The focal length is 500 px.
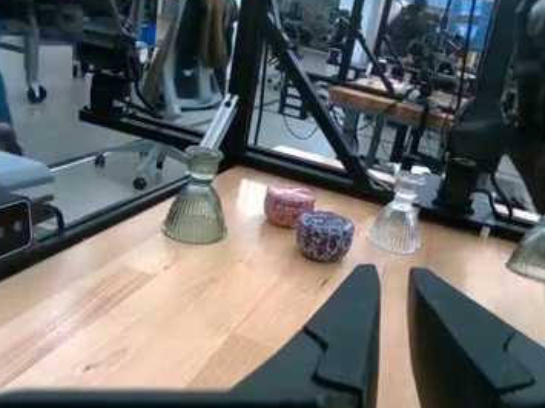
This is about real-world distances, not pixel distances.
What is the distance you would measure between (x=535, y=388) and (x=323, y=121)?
0.738 metres

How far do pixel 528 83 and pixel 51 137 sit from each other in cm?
306.8

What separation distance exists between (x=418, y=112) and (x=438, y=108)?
12.4 centimetres

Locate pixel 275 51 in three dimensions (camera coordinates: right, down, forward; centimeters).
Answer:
(0.8, -23.4, 77.3)

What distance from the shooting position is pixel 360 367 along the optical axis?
0.210ft

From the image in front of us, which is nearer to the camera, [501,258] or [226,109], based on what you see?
[501,258]

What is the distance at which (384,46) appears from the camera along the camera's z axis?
2360mm

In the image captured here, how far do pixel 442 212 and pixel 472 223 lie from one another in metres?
0.045

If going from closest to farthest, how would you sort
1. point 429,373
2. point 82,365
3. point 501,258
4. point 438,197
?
point 429,373 → point 82,365 → point 501,258 → point 438,197

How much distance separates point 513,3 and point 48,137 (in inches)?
116.07

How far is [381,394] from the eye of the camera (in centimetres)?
35.0

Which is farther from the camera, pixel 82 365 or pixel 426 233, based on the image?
pixel 426 233

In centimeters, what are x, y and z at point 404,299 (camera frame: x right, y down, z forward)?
(13.3, 9.6, 48.6)

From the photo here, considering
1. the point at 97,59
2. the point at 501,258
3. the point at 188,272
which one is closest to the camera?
the point at 188,272

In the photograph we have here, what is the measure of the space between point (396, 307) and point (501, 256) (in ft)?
0.825

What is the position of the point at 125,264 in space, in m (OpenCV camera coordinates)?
(-0.130, 0.055, 0.475)

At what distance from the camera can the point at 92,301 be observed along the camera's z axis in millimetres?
415

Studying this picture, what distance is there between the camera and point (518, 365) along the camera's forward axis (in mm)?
60

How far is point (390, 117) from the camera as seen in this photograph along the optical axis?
6.711 feet

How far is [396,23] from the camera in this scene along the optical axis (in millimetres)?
2323

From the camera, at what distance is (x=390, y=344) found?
0.411 metres

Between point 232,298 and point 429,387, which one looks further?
point 232,298

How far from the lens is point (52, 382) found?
32.9cm
